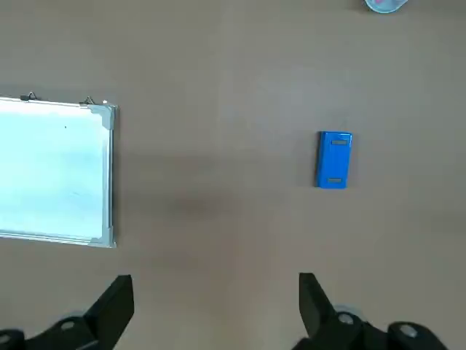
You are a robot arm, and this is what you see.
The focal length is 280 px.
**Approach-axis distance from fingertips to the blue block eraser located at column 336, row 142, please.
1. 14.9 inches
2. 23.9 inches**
1

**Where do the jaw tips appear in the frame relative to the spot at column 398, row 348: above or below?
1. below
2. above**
2

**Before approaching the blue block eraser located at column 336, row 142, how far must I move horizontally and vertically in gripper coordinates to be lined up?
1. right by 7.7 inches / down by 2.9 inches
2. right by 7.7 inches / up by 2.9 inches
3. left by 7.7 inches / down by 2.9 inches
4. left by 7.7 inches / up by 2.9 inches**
2

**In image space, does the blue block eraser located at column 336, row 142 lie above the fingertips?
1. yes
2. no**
1

